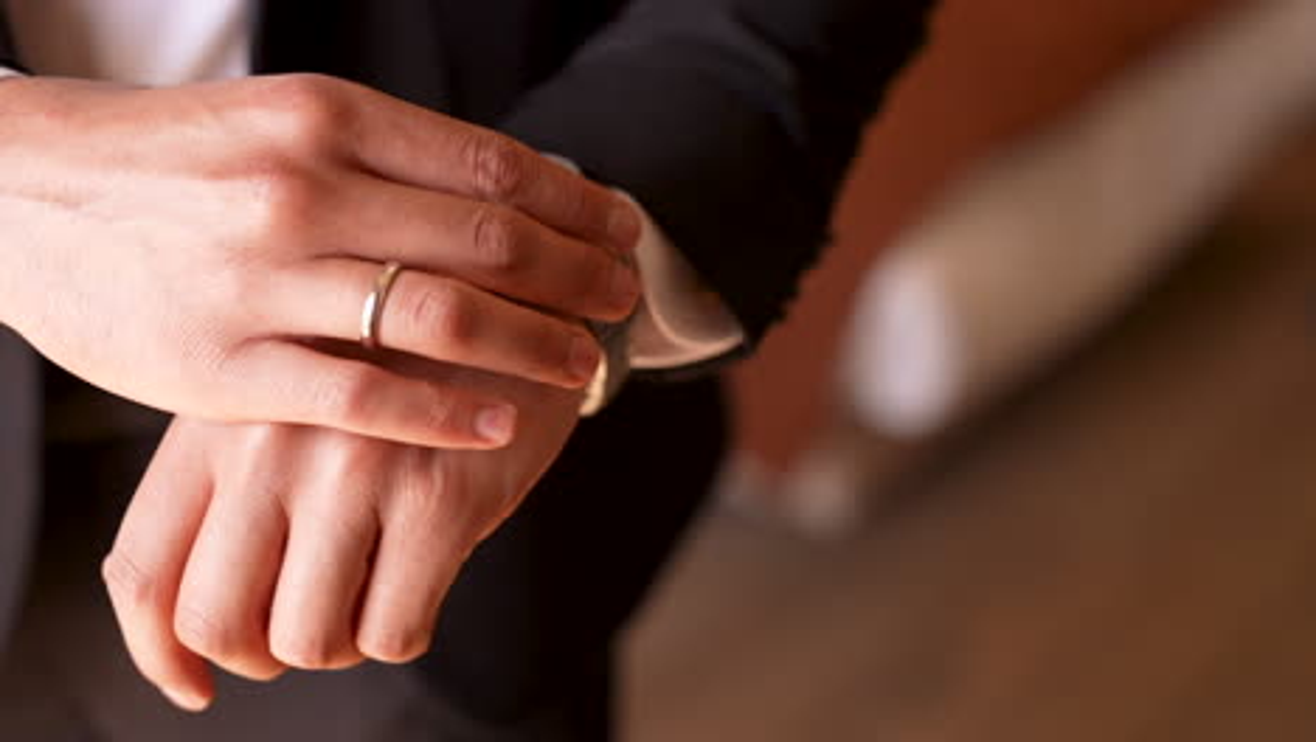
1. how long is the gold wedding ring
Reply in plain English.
The real-world length of the gold wedding ring comes to approximately 19 mm.
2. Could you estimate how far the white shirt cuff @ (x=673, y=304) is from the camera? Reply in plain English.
In camera coordinates, the white shirt cuff @ (x=673, y=304) has a depth of 561 mm.
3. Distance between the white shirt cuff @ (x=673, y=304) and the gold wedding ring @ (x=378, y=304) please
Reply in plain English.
distance from the white shirt cuff @ (x=673, y=304) to the gold wedding ring @ (x=378, y=304) is roughly 116 mm
